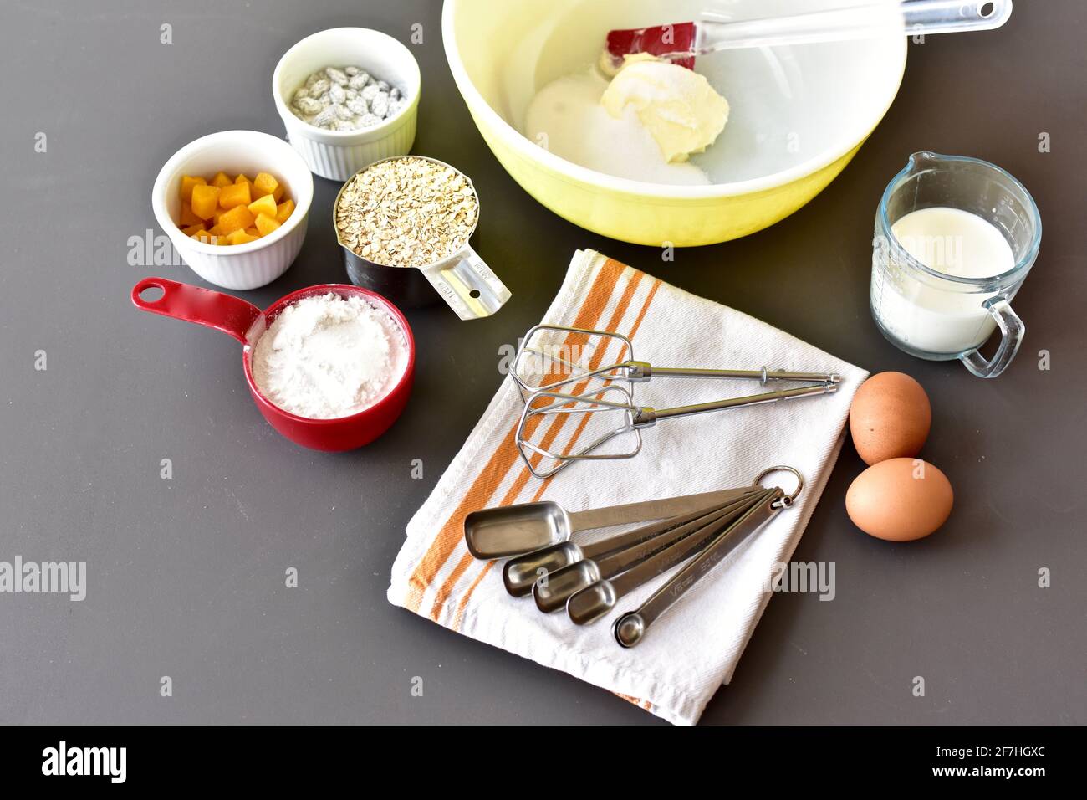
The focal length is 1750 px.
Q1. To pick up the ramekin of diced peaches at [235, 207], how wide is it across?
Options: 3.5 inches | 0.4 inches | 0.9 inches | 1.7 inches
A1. 3.5 inches

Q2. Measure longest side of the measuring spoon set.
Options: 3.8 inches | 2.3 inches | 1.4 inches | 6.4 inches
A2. 6.4 inches

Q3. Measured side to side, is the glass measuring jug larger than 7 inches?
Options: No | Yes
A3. No

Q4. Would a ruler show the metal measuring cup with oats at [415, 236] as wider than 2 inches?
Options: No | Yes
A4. Yes

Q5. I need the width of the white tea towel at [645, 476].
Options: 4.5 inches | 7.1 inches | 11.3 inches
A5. 7.1 inches

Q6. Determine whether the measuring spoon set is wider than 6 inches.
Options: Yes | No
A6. No

